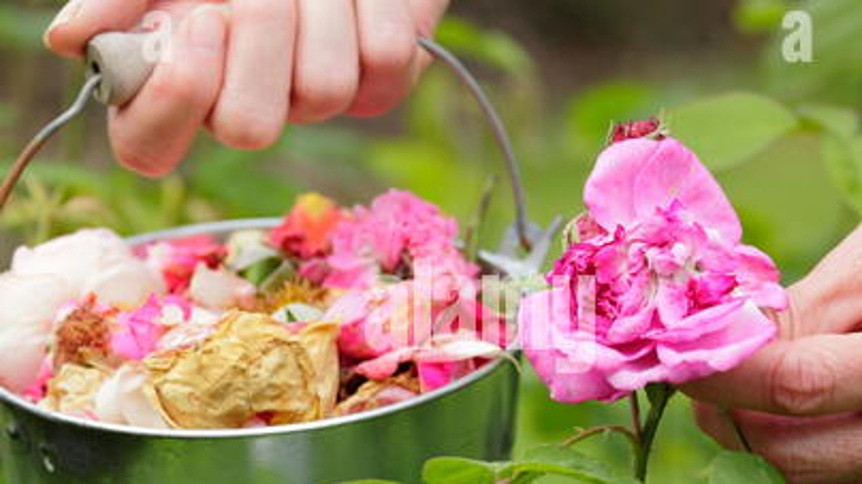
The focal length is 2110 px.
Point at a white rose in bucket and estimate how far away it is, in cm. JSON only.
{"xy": [92, 267], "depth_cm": 62.9}
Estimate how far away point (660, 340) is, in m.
0.457
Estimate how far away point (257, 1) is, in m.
0.580
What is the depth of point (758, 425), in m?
0.514
